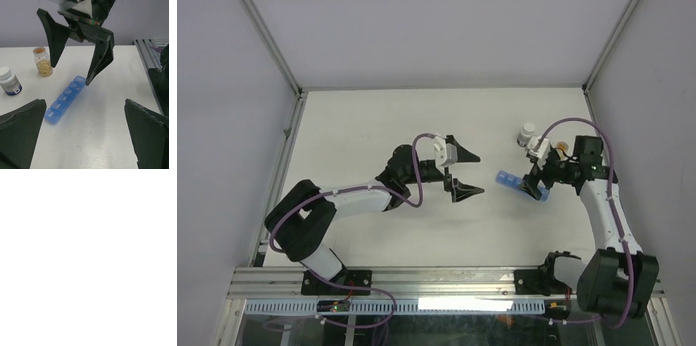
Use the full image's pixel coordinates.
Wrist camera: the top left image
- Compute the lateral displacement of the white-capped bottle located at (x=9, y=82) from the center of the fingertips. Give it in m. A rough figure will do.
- Left by 0.22 m.
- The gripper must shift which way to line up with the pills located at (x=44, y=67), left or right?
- Left.
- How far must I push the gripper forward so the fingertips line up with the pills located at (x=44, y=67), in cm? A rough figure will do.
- 26 cm.
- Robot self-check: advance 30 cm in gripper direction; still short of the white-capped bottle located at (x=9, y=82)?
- Nope.
